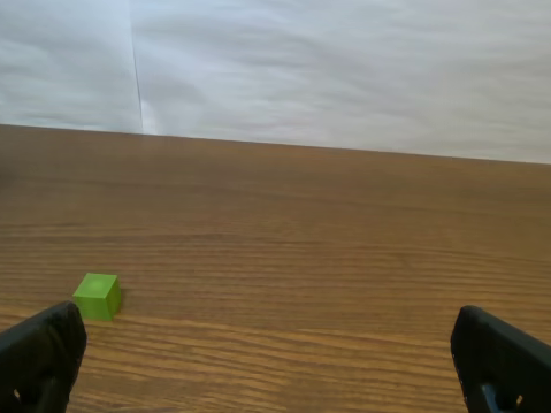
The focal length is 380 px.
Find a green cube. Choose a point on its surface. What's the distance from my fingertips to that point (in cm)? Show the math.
Where the fingertips would meet: pixel (267, 325), depth ≈ 9.9 cm
Green cube: pixel (98, 291), depth ≈ 30.5 cm
Forward = object depth − fingertip depth = 30.5 − 9.9 = 20.6 cm
Right of the fingertips ≈ -13.7 cm
Down from the fingertips ≈ 3.6 cm
Total distance = √(forward² + right² + down²) = √(20.6² + (-13.7)² + 3.6²) = 25.0 cm
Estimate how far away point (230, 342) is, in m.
0.299
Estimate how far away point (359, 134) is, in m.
0.622
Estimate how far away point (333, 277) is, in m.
0.369
